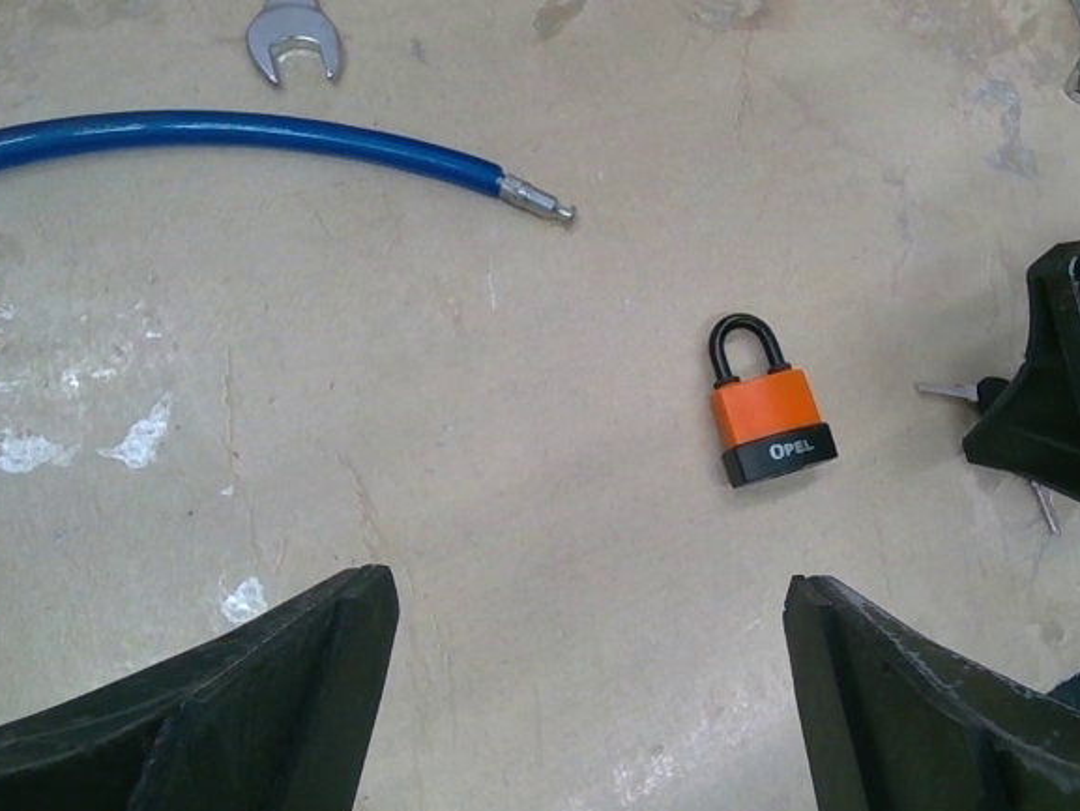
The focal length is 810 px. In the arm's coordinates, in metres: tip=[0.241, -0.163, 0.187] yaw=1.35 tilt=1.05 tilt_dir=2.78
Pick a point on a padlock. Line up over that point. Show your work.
Padlock: at (775, 435)
Going straight down, the gripper lands at: (496, 599)
Error right in the picture ≈ 0.109 m
Error up in the picture ≈ 0.067 m
Picture right, in the arm's axes = (cos(yaw), sin(yaw)) = (cos(1.35), sin(1.35)) = (0.219, 0.976)
Picture up, in the arm's axes = (-sin(yaw), cos(yaw)) = (-0.976, 0.219)
Move = error right × picture right + error up × picture up = 0.109 × (0.219, 0.976) + 0.067 × (-0.976, 0.219) = (-0.042, 0.121) m
Goal = tip + move = (0.241, -0.163) + (-0.042, 0.121) = (0.199, -0.042) m
Distance to move = √((-0.042)² + 0.121²) = 0.128 m
Lined up before moving (within 0.02 m)? 0.128 ≥ 0.02, so no
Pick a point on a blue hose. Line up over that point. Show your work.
Blue hose: at (21, 145)
Going straight down, the gripper lands at: (496, 599)
Error right in the picture ≈ -0.176 m
Error up in the picture ≈ 0.156 m
Picture right, in the arm's axes = (cos(yaw), sin(yaw)) = (cos(1.35), sin(1.35)) = (0.219, 0.976)
Picture up, in the arm's axes = (-sin(yaw), cos(yaw)) = (-0.976, 0.219)
Move = error right × picture right + error up × picture up = -0.176 × (0.219, 0.976) + 0.156 × (-0.976, 0.219) = (-0.191, -0.138) m
Goal = tip + move = (0.241, -0.163) + (-0.191, -0.138) = (0.050, -0.301) m
Distance to move = √((-0.191)² + (-0.138)²) = 0.236 m
Lined up before moving (within 0.02 m)? 0.236 ≥ 0.02, so no
